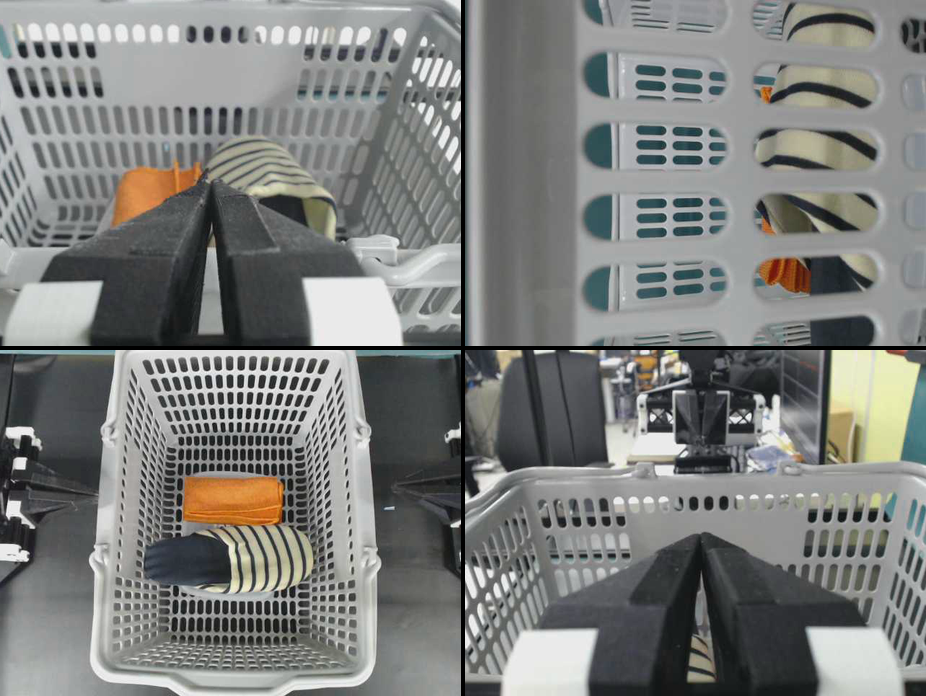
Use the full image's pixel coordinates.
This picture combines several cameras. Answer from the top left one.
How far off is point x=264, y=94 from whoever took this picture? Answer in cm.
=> about 43.5cm
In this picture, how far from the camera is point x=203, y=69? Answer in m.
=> about 0.414m
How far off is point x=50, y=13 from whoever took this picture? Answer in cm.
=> about 37.1cm
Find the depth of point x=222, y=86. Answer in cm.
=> about 42.7cm
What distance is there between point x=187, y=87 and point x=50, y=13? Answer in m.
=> about 0.127m
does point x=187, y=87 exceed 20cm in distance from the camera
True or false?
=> true
